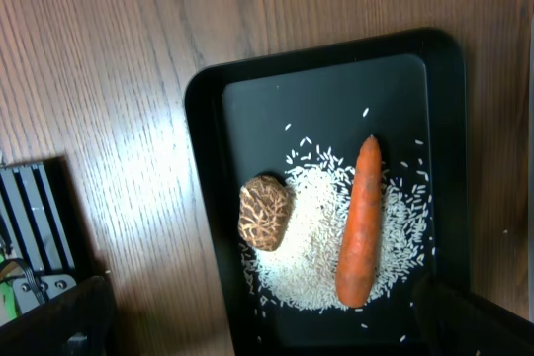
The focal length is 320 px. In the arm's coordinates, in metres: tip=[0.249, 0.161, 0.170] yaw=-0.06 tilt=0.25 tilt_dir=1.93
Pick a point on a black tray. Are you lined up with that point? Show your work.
Black tray: pixel (396, 73)
Where the gripper would land: (285, 172)
Error right in the image ≈ 0.080 m
Error up in the image ≈ 0.078 m
Image right, in the arm's axes = (cos(yaw), sin(yaw)) = (cos(-0.06), sin(-0.06)) = (0.998, -0.060)
Image up, in the arm's axes = (-sin(yaw), cos(yaw)) = (0.060, 0.998)
Move = error right × image right + error up × image up = 0.080 × (0.998, -0.060) + 0.078 × (0.060, 0.998) = (0.085, 0.073) m
New position = tip + move = (0.249, 0.161) + (0.085, 0.073) = (0.334, 0.234) m
Distance to move = √(0.085² + 0.073²) = 0.112 m
Lined up (within 0.02 m)? 0.112 ≥ 0.02, so no
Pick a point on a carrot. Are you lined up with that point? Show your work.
Carrot: pixel (356, 258)
Where the gripper would land: (285, 172)
Error right in the image ≈ 0.058 m
Error up in the image ≈ -0.063 m
Image right, in the arm's axes = (cos(yaw), sin(yaw)) = (cos(-0.06), sin(-0.06)) = (0.998, -0.060)
Image up, in the arm's axes = (-sin(yaw), cos(yaw)) = (0.060, 0.998)
Move = error right × image right + error up × image up = 0.058 × (0.998, -0.060) + (-0.063) × (0.060, 0.998) = (0.054, -0.066) m
New position = tip + move = (0.249, 0.161) + (0.054, -0.066) = (0.303, 0.095) m
Distance to move = √(0.054² + (-0.066)²) = 0.085 m
Lined up (within 0.02 m)? 0.085 ≥ 0.02, so no
